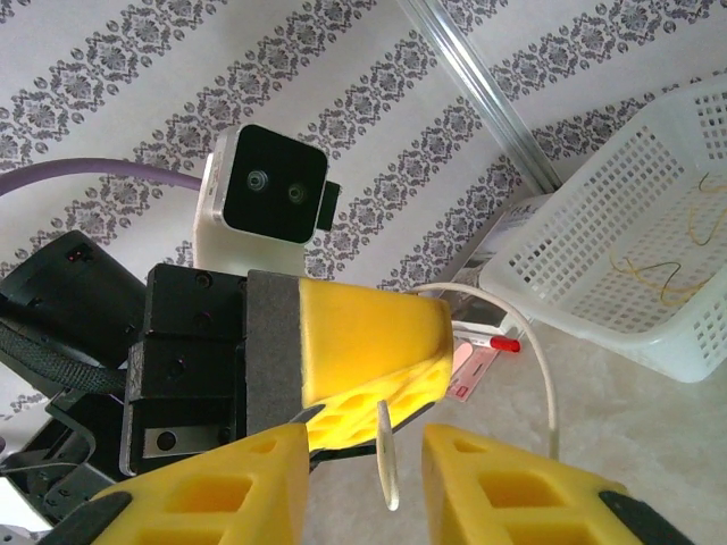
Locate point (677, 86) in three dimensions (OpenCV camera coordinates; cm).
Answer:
(39.1, -23.7, 55.0)

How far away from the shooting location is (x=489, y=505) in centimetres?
6.1

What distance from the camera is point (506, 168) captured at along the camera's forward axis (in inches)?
32.53

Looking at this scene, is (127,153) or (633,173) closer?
(633,173)

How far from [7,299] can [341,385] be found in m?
0.164

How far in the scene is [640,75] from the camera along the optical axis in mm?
572

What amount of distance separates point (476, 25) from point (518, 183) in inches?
11.22

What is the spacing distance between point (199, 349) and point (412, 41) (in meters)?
0.732

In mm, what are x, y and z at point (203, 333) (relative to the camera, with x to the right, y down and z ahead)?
(-55, 19, 152)

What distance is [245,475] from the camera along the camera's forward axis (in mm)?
70

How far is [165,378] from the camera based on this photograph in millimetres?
143

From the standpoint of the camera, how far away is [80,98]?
0.586 meters

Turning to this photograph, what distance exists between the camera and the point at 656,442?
0.361 m

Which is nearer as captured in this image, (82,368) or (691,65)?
(82,368)

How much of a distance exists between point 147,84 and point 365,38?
339mm

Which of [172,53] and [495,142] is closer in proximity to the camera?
[172,53]

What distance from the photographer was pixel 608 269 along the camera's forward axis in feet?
1.758

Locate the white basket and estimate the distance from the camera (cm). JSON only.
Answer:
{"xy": [591, 295], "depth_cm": 52.4}
